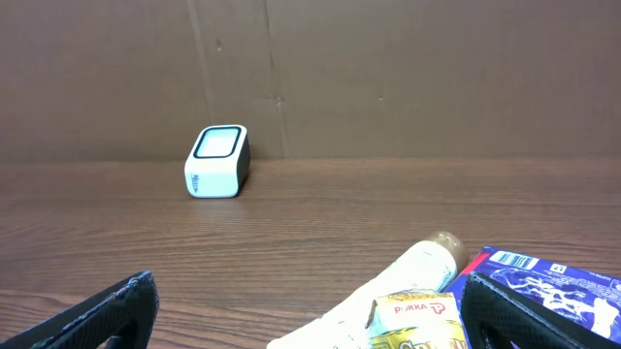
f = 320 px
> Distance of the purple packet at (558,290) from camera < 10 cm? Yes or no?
No.
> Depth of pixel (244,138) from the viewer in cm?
55.1 cm.
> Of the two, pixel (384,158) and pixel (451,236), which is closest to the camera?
Pixel (451,236).
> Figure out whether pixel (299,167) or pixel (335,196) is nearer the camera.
Pixel (335,196).
